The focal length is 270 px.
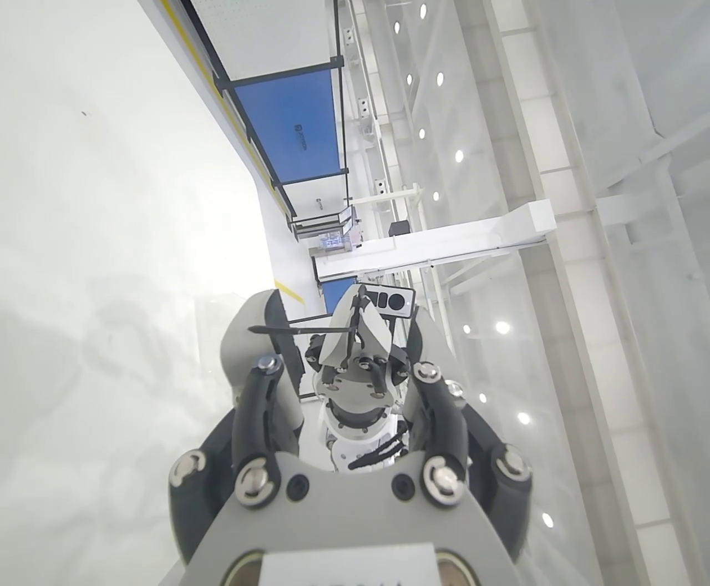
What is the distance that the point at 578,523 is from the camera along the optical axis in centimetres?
258.8

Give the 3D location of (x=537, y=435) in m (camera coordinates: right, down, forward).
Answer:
(2.291, 1.526, 3.038)

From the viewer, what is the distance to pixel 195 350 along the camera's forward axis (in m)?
0.29

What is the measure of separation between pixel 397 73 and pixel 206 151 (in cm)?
563.0

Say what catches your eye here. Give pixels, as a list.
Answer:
- thin black plastic zip tie [300,331]

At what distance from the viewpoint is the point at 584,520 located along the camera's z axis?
2523mm

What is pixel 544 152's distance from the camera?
2315 millimetres

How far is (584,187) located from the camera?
2241mm

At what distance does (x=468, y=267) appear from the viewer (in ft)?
12.13

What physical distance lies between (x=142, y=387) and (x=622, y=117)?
3.32 m

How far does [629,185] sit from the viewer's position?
194.8cm

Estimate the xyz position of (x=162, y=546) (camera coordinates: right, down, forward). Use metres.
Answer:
(-0.147, 0.187, 0.190)

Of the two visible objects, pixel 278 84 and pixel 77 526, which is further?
pixel 278 84

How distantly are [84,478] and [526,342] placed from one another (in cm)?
368.0

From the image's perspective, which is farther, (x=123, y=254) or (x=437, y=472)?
(x=123, y=254)

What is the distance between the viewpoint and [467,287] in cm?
394.8

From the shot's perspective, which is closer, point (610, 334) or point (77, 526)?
point (77, 526)

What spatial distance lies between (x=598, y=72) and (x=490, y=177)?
1.21 metres
